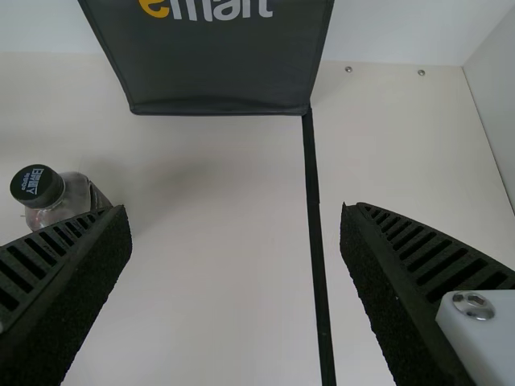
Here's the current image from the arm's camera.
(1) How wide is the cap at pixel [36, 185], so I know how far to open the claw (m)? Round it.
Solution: 0.04 m or so.
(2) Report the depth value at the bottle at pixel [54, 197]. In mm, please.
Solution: Looks like 296 mm.
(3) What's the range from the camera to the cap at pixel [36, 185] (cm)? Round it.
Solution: Approximately 29 cm.
